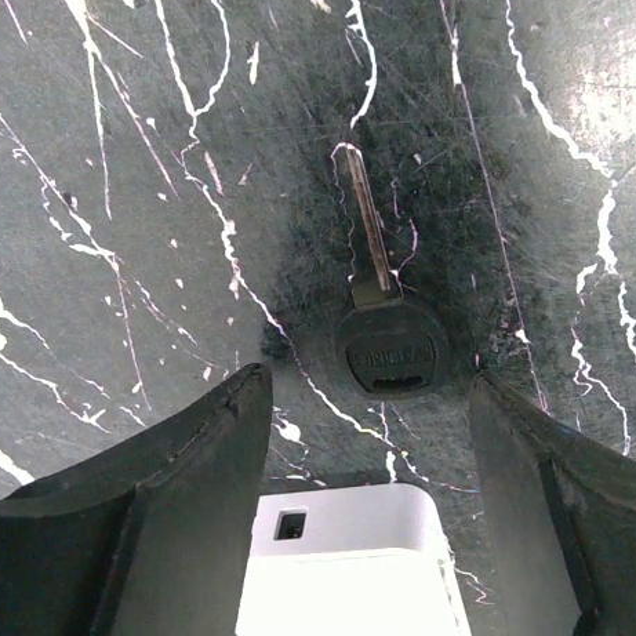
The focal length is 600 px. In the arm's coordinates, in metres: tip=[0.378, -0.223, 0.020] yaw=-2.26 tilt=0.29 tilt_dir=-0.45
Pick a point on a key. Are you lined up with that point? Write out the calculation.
Key: at (389, 335)
Going straight down, the gripper lands at: (367, 381)
Offset right in the image ≈ 0.005 m
Offset up in the image ≈ 0.016 m
Image right, in the arm's axes = (cos(yaw), sin(yaw)) = (cos(-2.26), sin(-2.26)) = (-0.636, -0.772)
Image up, in the arm's axes = (-sin(yaw), cos(yaw)) = (0.772, -0.636)
Move = offset right × image right + offset up × image up = 0.005 × (-0.636, -0.772) + 0.016 × (0.772, -0.636) = (0.009, -0.014) m
Target = tip + move = (0.378, -0.223) + (0.009, -0.014) = (0.387, -0.237) m
Distance to move = √(0.009² + (-0.014)²) = 0.017 m
Lined up (within 0.02 m)? 0.017 < 0.02, so yes
